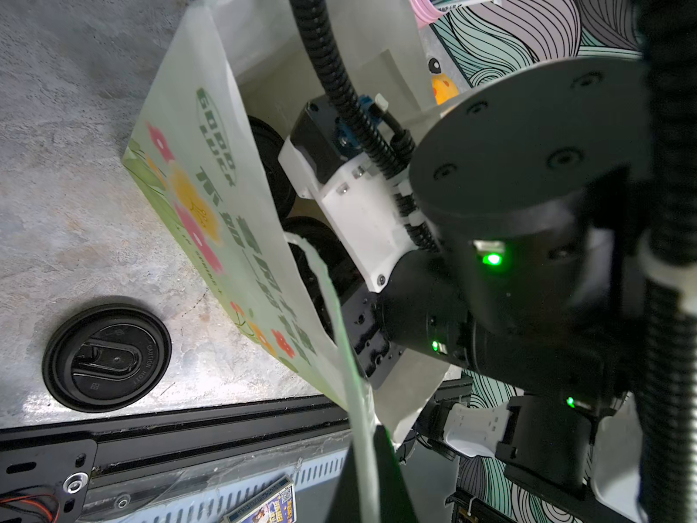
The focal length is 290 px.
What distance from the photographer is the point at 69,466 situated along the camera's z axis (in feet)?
0.860

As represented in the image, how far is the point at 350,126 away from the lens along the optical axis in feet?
0.394

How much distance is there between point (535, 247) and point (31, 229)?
357 mm

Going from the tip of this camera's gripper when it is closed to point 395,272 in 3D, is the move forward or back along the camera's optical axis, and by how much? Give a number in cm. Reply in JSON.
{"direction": "forward", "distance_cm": 7.6}

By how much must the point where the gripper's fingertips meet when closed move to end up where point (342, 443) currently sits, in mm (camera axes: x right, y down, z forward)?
(-14, 231, 392)

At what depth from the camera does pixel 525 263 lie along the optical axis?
7.2 centimetres

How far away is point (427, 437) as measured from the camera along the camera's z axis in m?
0.502

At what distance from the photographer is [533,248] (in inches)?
2.68

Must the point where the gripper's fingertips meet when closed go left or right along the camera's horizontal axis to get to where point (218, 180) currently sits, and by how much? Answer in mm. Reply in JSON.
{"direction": "left", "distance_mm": 65}

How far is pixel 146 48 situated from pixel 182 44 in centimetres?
27.0

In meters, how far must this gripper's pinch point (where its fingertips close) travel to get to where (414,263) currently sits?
0.094

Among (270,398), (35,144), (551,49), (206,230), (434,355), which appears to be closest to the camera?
(434,355)

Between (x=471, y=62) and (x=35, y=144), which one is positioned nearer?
(x=35, y=144)

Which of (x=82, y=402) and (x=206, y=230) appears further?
(x=82, y=402)

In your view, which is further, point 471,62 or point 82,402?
point 471,62

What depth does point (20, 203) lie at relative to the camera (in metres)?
0.251

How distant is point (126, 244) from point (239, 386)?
195 millimetres

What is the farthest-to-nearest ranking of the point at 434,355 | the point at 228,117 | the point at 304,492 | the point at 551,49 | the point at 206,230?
1. the point at 551,49
2. the point at 304,492
3. the point at 206,230
4. the point at 434,355
5. the point at 228,117

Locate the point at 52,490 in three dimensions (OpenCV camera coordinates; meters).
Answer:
(-0.247, 0.179, 0.255)

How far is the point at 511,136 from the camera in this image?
77 millimetres

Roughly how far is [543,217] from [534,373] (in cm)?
8.6

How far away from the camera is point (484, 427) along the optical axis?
0.341 metres

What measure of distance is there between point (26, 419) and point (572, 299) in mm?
388

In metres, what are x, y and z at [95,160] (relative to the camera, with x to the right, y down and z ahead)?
(-0.226, -0.085, 0.281)

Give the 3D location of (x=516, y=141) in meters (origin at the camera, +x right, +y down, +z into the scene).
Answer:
(0.044, -0.029, 0.074)

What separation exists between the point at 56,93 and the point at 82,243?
0.117 meters

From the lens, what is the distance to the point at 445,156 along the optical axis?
0.086 m
